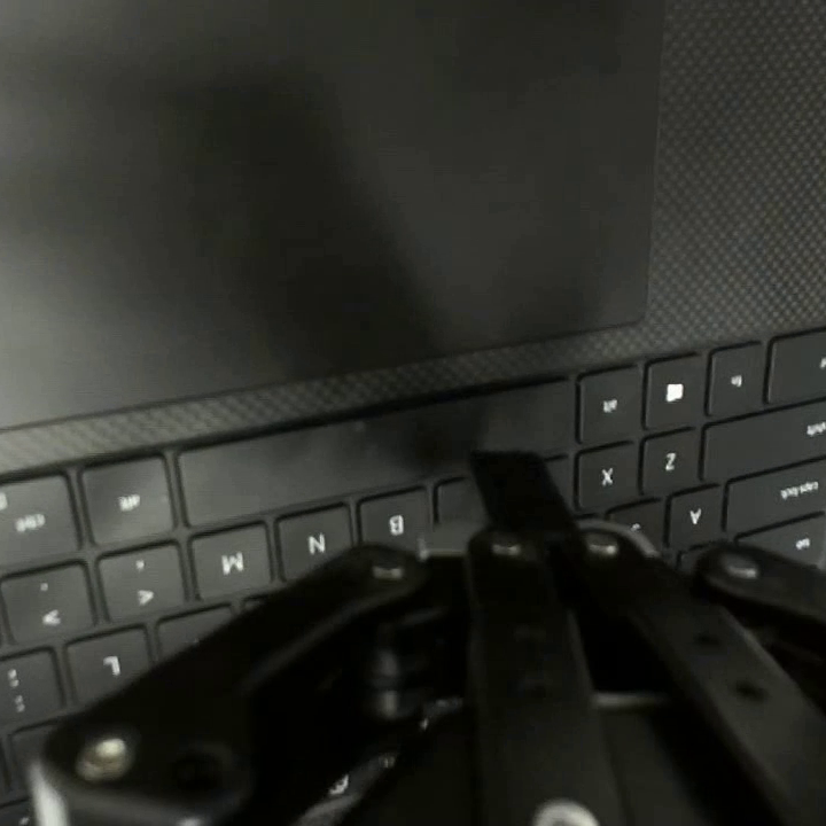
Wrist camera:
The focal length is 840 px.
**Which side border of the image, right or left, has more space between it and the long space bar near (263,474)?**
right

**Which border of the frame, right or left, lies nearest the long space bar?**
left

